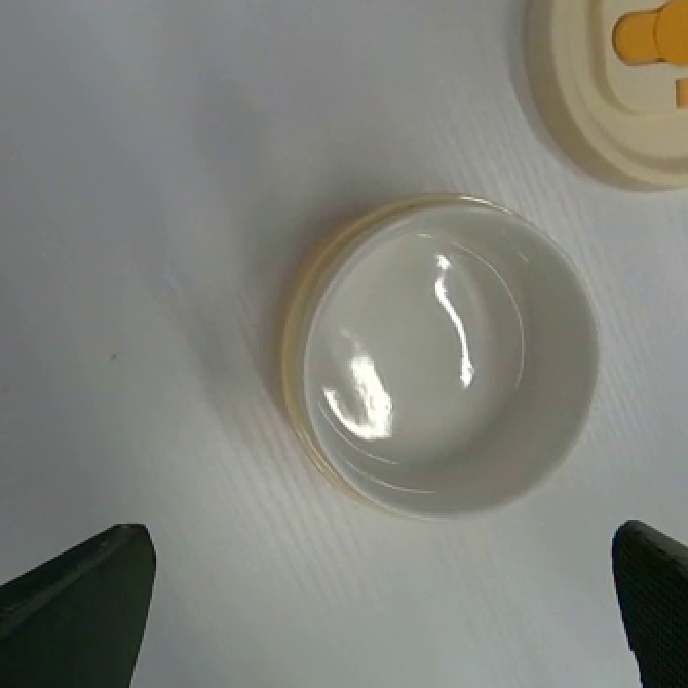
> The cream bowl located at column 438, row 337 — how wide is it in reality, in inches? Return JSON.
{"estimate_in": 4.4}
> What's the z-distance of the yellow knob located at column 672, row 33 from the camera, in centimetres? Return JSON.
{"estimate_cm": 30.5}
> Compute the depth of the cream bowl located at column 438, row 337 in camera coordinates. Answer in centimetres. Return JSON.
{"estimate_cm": 31.5}
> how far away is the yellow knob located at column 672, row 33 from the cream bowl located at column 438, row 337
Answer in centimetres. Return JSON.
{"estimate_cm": 14.7}
